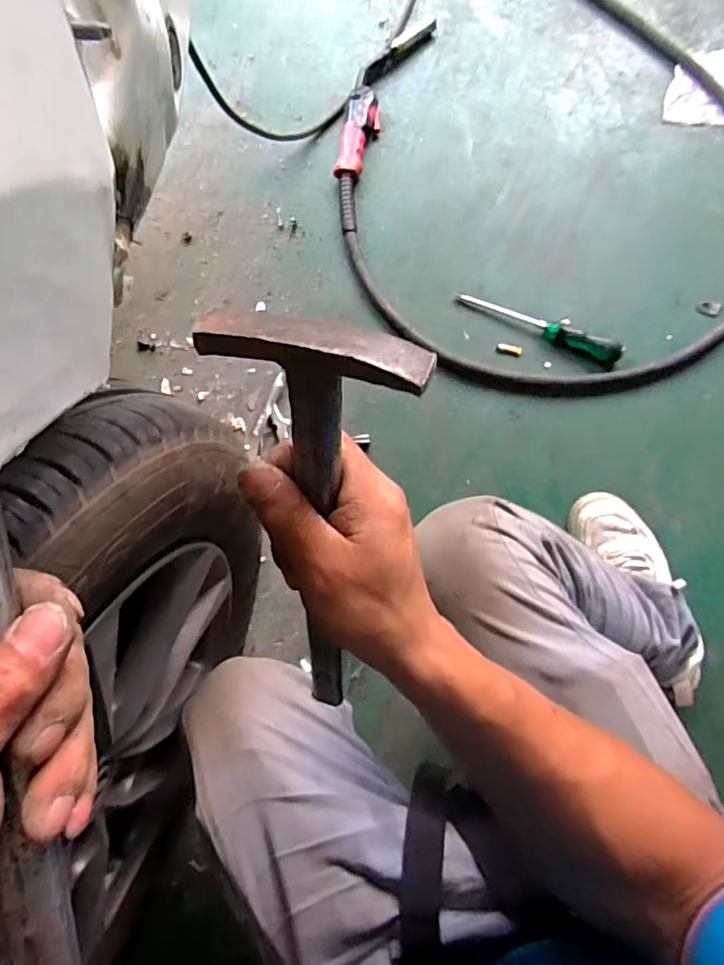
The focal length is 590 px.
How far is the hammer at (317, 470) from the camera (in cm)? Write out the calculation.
Opposite edges: (416, 346), (317, 700)
Real size across the view ≈ 20.8 cm
Size in the image = √((416 - 317)² + (700 - 346)²) = 368 px
Distance from the camera = focal length · real size / size in the image = 590 · 20.8 / 368 = 33.3 cm
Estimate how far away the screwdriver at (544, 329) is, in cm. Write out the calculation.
Opposite edges: (459, 294), (617, 364)
Real size across the view ≈ 25.9 cm
Size in the image = √((617 - 459)² + (364 - 294)²) = 173 px
Distance from the camera = focal length · real size / size in the image = 590 · 25.9 / 173 = 88.3 cm
